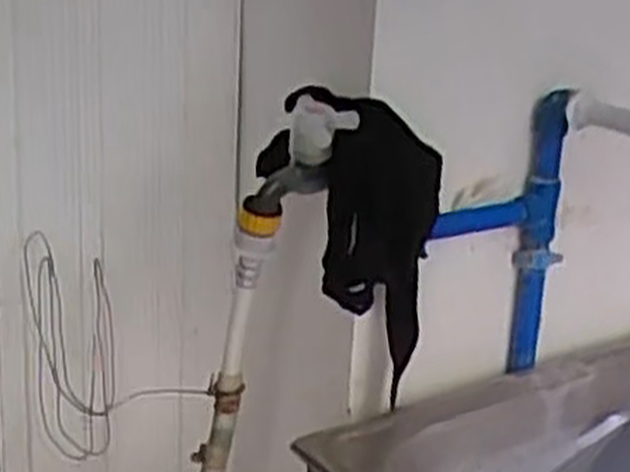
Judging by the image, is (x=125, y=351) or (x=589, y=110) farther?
(x=125, y=351)

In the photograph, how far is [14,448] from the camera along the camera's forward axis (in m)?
0.93

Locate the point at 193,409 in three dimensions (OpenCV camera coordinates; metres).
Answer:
(-0.099, 0.142, 0.868)

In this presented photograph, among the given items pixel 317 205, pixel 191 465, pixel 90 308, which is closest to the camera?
pixel 317 205

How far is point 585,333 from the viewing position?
1032mm

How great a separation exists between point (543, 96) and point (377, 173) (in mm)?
215

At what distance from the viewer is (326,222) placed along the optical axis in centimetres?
82.4

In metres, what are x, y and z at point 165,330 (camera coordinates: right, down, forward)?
(-0.145, 0.092, 1.031)

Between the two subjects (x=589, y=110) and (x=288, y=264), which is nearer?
(x=288, y=264)

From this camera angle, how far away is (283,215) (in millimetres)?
816

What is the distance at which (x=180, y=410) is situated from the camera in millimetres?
866

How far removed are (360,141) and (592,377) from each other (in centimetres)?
34.3

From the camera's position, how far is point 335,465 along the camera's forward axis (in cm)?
81.1

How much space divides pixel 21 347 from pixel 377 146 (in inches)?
14.14

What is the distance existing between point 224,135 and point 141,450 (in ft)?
1.19

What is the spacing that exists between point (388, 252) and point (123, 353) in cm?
32.9

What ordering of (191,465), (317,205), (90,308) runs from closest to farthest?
(317,205), (191,465), (90,308)

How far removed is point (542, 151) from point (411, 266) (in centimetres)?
17.5

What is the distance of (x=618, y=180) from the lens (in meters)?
0.99

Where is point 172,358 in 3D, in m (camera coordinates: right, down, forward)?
(-0.142, 0.123, 1.063)

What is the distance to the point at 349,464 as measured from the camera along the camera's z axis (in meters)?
0.84

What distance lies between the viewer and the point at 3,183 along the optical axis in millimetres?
868
